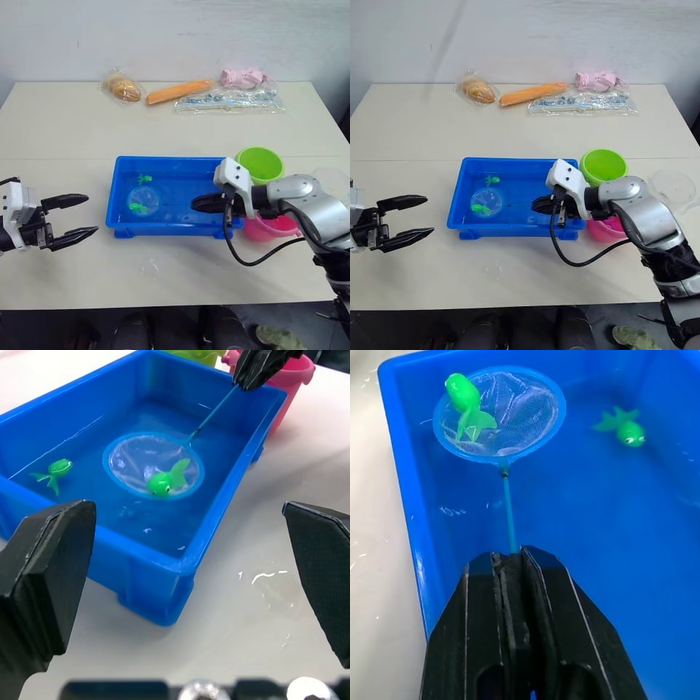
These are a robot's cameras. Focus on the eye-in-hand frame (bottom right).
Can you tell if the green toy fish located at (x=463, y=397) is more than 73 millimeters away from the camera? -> Yes
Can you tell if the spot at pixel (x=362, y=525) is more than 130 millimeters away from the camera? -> Yes
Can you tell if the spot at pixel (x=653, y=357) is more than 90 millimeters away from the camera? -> Yes
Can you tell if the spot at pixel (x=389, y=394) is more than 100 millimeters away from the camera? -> Yes
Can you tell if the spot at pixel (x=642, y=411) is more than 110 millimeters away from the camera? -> Yes
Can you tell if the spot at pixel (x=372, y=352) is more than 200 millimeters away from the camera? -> Yes
